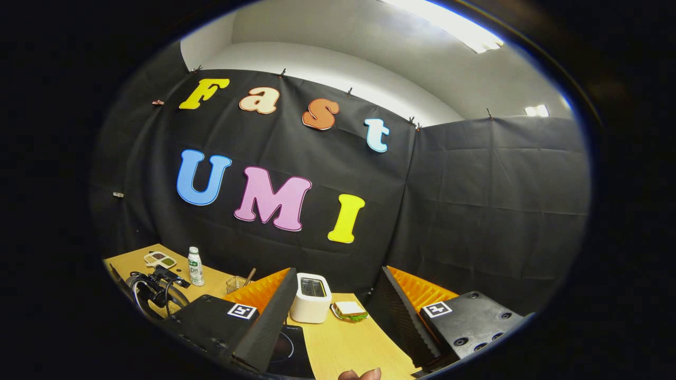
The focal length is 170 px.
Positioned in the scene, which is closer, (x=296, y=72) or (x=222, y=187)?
(x=222, y=187)

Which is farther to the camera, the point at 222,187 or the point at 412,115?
the point at 412,115

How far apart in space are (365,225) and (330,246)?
26.8cm

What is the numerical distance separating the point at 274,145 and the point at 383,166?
733mm

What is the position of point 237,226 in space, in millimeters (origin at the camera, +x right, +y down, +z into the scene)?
(-554, 202, 796)

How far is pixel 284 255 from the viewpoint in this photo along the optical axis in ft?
2.822

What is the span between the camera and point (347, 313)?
485 millimetres

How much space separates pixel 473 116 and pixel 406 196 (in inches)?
100.28

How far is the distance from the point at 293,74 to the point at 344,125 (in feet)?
2.540

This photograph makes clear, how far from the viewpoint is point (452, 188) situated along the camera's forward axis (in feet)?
2.959

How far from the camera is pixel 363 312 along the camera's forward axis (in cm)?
49.8

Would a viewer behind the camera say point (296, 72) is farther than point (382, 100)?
No

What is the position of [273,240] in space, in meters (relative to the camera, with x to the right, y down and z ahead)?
(-0.359, 0.291, 0.851)

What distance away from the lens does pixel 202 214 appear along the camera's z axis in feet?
2.299

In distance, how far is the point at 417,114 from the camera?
1.692 metres

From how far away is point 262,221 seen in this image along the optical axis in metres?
0.843

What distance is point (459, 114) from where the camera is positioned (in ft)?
7.017
